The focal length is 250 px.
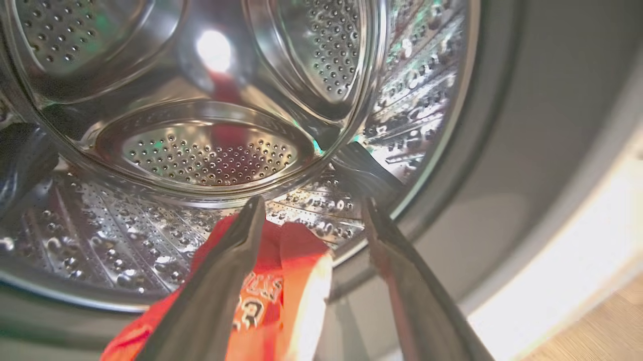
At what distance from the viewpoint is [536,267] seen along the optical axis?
0.476 feet

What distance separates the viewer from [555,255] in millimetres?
143

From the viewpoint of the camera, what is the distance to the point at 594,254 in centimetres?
15.0

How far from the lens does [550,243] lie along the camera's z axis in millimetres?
133

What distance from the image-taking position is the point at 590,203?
121mm

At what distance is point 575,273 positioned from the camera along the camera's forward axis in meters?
0.159

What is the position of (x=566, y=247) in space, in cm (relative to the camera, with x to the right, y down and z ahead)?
(14.5, 4.3, 14.0)

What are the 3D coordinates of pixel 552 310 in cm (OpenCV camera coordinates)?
(17.3, 10.2, 17.5)

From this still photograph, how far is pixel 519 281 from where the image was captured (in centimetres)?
15.1

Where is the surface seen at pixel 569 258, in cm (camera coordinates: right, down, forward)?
(15.6, 5.3, 14.8)

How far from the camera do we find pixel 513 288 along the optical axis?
0.153 metres

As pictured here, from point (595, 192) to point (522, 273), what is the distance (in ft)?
0.199

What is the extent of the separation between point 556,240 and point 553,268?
0.109 ft

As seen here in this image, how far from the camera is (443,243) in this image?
152mm
